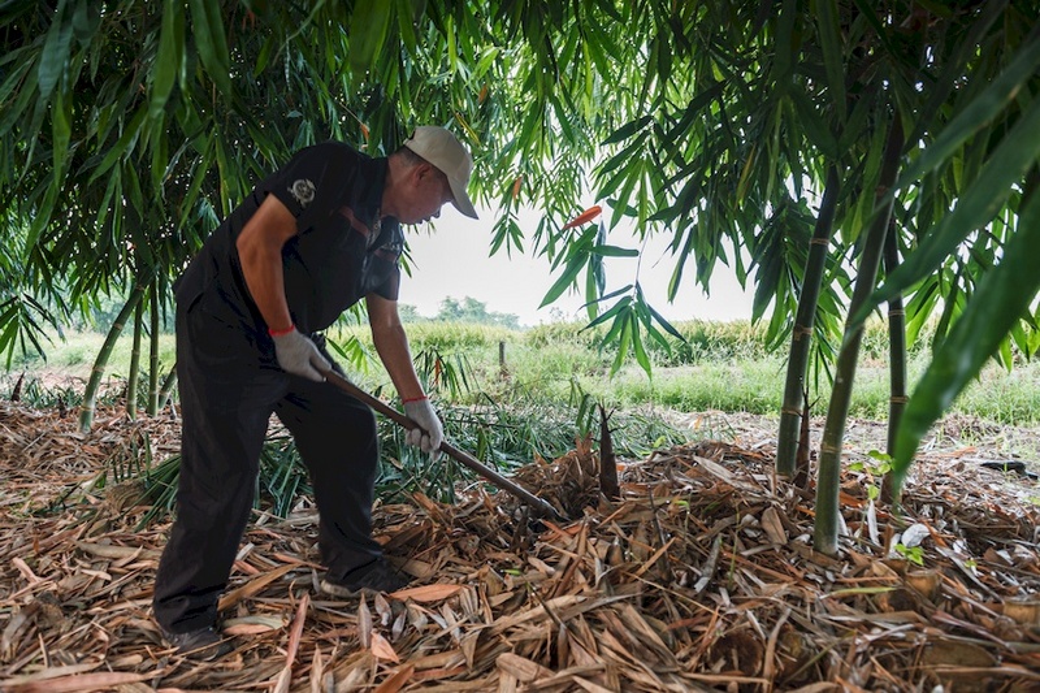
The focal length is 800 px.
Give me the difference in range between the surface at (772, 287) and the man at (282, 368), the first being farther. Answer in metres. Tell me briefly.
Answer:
Looks like 0.28 metres.
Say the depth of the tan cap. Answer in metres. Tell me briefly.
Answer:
The camera is 1.92 metres from the tan cap.
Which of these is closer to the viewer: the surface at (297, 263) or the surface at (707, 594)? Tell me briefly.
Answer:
The surface at (707, 594) is closer to the camera.
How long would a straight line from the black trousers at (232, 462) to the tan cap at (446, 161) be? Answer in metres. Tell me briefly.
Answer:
My estimate is 0.85 metres.
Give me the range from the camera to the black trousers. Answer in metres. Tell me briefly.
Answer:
Looks like 1.80 metres.
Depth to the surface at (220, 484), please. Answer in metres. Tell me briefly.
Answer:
1.79 metres from the camera.
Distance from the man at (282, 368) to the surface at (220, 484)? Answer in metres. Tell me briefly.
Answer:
About 0.29 metres.
